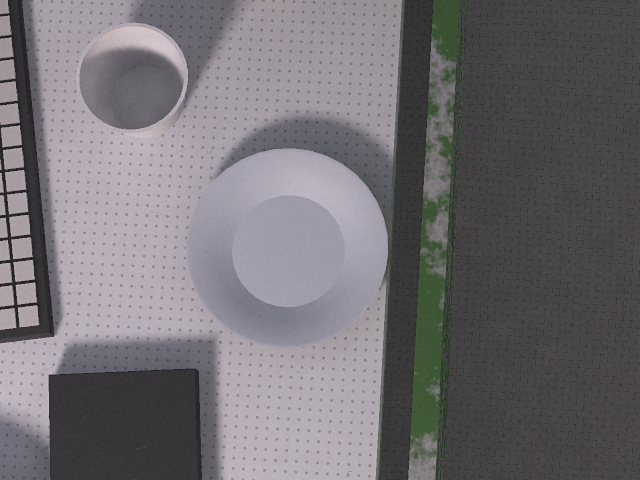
Operator: What is the distance between the camera and the cup seen at (133, 80)? (Unit: feet) Digits only.
Robot: 6.1
Operator: The plate seen at (287, 248) and point (349, 93): distance? (Unit: feet) Digits only.
Robot: 0.5
Operator: How far does the plate seen at (287, 248) lie from the point of view of this shot? (Unit: feet) Digits only.
Robot: 6.0
